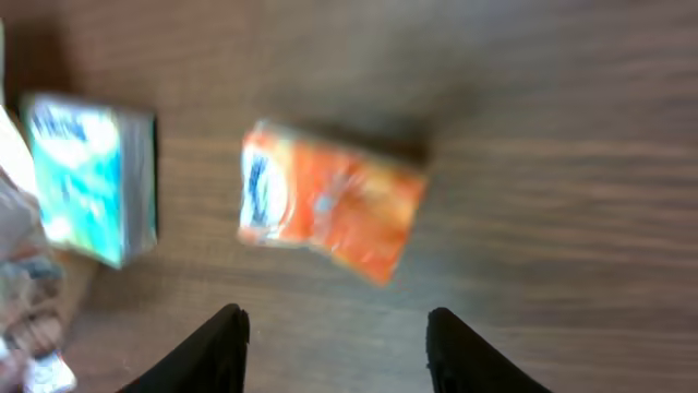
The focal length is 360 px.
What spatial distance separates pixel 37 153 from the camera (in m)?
0.163

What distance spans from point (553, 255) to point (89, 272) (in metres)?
0.239

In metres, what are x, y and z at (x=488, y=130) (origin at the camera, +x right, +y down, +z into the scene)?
(0.060, -0.027, 0.148)

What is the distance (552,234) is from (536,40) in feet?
0.267

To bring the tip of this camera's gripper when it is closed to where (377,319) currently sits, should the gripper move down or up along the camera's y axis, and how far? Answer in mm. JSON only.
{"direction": "down", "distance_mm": 31}

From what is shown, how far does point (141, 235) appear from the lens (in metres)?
0.186

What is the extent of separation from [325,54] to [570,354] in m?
0.183

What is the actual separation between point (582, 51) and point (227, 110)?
152 millimetres

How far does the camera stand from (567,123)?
0.142 m

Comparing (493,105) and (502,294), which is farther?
(502,294)

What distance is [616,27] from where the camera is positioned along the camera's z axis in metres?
0.129

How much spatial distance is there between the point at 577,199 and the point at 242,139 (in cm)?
15.3

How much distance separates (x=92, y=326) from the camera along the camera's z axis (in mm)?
238

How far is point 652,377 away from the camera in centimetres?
16.6

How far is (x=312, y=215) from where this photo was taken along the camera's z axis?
0.138m

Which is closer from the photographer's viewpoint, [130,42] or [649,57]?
[649,57]

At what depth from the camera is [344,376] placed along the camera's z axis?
204 millimetres

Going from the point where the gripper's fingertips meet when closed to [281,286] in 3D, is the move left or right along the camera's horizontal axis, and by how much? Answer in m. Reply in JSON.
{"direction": "left", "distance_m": 0.035}

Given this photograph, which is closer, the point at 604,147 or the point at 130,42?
the point at 604,147

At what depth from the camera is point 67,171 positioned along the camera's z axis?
0.537 ft

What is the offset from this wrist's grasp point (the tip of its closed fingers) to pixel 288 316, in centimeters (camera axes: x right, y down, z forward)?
(-3.2, 3.3, 10.5)

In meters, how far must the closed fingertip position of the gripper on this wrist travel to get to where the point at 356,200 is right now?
0.052

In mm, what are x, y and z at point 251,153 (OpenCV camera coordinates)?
(-37, -16, 138)

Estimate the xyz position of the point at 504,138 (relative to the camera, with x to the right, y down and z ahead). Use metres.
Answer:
(0.067, -0.024, 0.148)

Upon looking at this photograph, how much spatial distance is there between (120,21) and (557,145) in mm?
206
